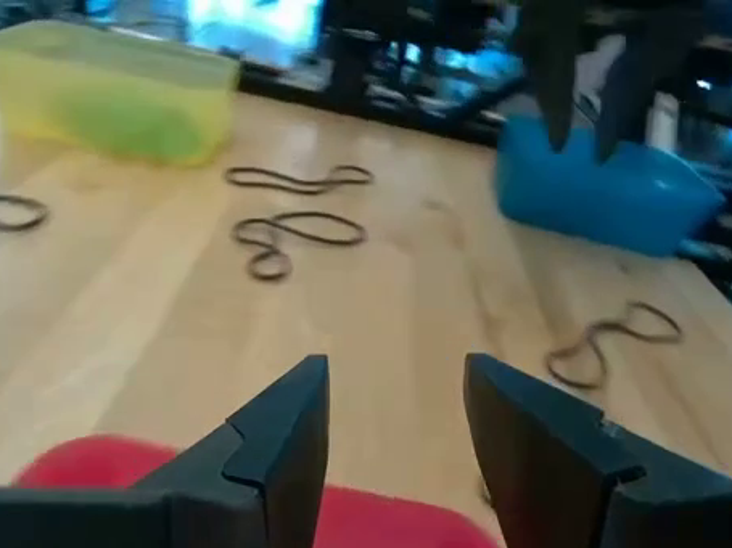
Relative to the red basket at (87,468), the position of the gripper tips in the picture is higher.
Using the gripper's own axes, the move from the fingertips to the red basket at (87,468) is 8 cm to the left, 3 cm down and 1 cm forward.
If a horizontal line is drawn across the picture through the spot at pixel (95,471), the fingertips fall above it.
